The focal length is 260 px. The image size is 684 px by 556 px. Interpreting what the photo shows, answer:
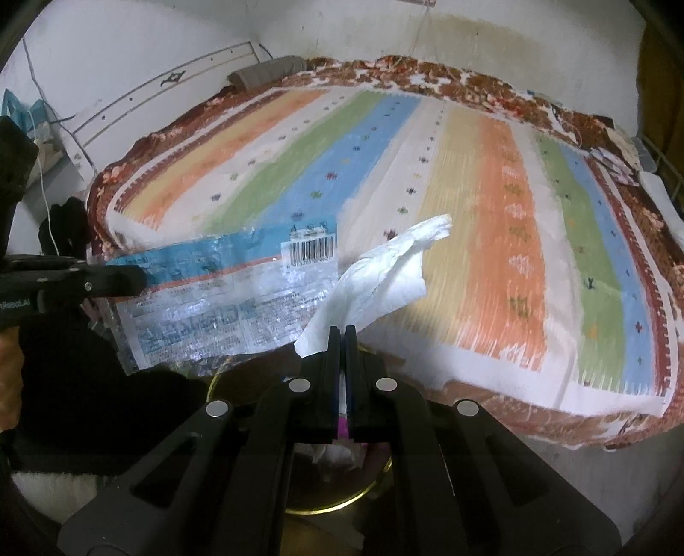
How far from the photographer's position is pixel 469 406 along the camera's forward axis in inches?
2.51

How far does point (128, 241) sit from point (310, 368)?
653 millimetres

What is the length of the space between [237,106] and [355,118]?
0.548m

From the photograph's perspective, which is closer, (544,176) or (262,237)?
(262,237)

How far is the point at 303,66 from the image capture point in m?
1.016

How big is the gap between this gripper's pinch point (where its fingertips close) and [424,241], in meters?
0.076

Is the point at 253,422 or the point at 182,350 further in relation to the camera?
the point at 182,350

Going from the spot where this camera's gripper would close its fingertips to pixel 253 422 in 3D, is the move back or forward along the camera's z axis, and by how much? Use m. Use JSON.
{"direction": "back", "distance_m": 0.069}

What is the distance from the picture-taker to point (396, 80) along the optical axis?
857mm

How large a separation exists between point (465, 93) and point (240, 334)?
3.644 feet

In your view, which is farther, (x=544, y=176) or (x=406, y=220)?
(x=544, y=176)

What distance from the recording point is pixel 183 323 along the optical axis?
0.153 metres

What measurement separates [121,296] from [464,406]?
17.9cm

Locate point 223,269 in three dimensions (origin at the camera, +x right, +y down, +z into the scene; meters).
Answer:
(-0.078, -0.001, 0.166)

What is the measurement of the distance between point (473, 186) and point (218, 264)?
43.8cm

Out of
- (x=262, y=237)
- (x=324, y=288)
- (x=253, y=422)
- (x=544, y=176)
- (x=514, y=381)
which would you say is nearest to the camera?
(x=253, y=422)

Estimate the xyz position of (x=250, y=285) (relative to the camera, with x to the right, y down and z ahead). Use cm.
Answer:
(-6.3, 1.0, 18.0)

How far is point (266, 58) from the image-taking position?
3.766ft

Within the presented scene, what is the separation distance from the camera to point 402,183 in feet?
1.382

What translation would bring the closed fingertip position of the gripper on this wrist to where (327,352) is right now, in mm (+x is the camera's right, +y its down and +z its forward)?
(-5, -6, -33)

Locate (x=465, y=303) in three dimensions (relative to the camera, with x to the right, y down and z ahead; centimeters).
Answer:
(14.6, 3.7, 27.8)

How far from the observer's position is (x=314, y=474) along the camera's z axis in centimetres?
33.7

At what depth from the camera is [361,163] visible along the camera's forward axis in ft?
1.544

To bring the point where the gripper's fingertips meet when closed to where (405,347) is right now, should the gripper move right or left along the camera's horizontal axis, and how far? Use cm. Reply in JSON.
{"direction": "right", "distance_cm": 7.4}

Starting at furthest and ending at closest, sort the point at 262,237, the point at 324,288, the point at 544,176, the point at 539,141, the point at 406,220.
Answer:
the point at 539,141
the point at 544,176
the point at 406,220
the point at 324,288
the point at 262,237

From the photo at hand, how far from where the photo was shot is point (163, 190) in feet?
1.606

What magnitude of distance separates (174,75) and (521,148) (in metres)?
1.410
